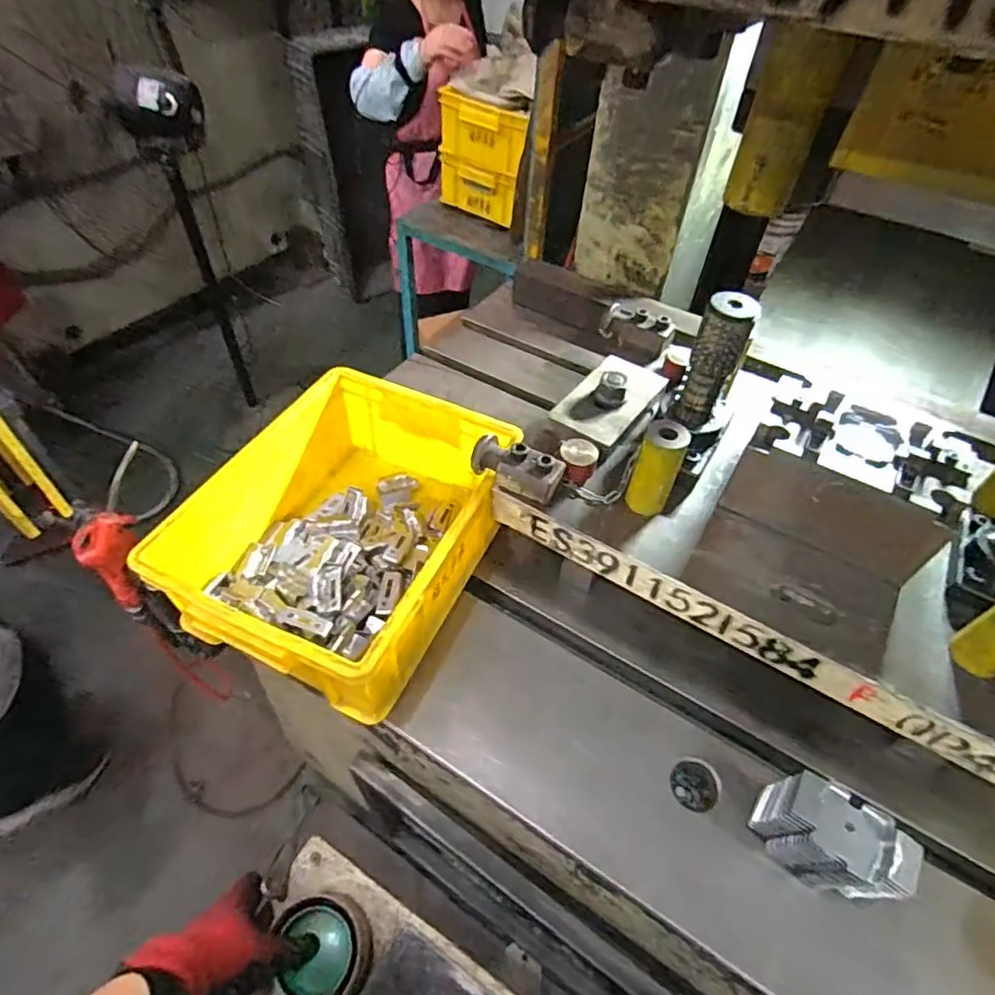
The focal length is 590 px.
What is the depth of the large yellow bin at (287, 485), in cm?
65.1
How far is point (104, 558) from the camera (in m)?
0.65
